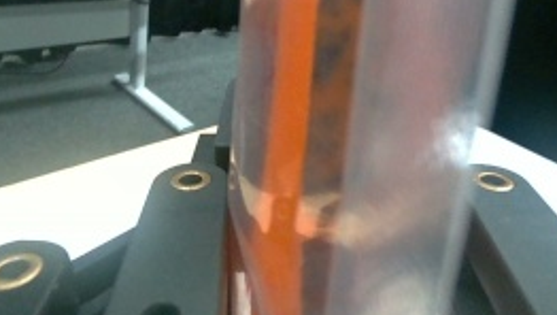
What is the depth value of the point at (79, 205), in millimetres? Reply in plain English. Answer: The point at (79, 205) sits 365 millimeters from the camera.
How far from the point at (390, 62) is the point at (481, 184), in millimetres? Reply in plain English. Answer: A straight line from the point at (481, 184) to the point at (390, 62) would be 31 millimeters long.
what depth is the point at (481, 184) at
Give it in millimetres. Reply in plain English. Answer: The scene depth at the point at (481, 184) is 78 millimeters.
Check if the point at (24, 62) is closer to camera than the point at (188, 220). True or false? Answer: false
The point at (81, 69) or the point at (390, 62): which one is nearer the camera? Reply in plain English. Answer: Of the point at (81, 69) and the point at (390, 62), the lower depth value goes to the point at (390, 62).
